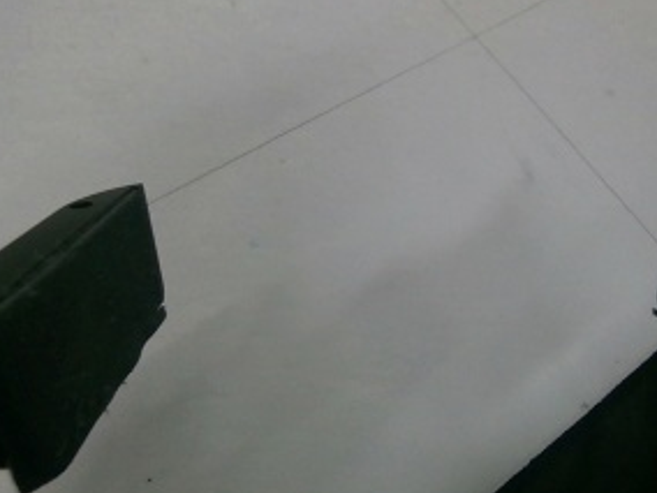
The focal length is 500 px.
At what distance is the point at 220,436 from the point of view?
0.118 m

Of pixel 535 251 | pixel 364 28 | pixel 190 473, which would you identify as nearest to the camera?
pixel 190 473

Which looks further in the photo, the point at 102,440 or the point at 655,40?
the point at 655,40

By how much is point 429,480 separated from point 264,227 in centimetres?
7.5

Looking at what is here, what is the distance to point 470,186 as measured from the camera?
0.472 feet

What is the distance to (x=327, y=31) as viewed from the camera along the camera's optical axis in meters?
0.163

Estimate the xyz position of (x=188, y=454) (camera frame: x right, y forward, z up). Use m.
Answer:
(-0.031, 0.116, -0.047)

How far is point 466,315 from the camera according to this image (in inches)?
5.10

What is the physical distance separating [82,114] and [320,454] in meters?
0.114

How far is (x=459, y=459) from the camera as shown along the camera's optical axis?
4.59 inches

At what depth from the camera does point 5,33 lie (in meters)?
0.158

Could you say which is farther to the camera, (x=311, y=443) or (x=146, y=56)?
(x=146, y=56)

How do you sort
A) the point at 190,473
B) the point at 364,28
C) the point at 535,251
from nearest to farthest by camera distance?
the point at 190,473 < the point at 535,251 < the point at 364,28

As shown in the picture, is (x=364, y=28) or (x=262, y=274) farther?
(x=364, y=28)

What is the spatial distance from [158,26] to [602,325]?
15.8 cm

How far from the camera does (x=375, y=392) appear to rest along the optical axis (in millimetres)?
122

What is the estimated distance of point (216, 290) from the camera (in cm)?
13.1

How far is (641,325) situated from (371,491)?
0.085 m

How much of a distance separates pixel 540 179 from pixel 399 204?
4.5 centimetres

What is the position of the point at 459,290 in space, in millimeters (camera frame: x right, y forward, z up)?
(35, 132, -12)

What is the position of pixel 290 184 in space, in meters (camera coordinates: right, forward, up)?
(-0.010, 0.142, 0.017)

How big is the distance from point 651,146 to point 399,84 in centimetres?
8.3

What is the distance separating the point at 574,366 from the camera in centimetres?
12.5
